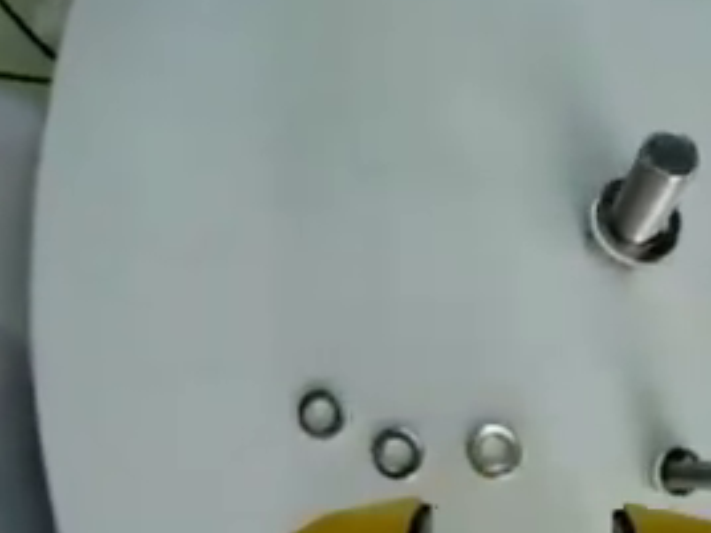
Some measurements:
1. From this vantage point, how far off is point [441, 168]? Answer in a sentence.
It's 23 centimetres away.
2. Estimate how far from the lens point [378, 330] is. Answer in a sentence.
It's about 22 centimetres away.
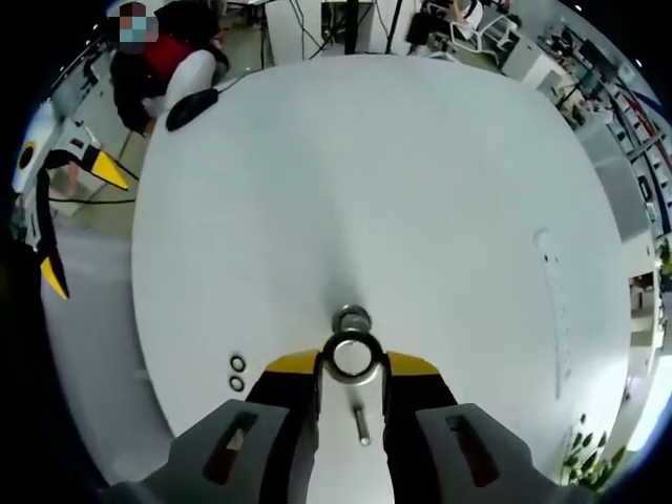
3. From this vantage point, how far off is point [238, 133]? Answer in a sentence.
It's 25 centimetres away.
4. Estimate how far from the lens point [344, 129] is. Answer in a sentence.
It's about 25 centimetres away.
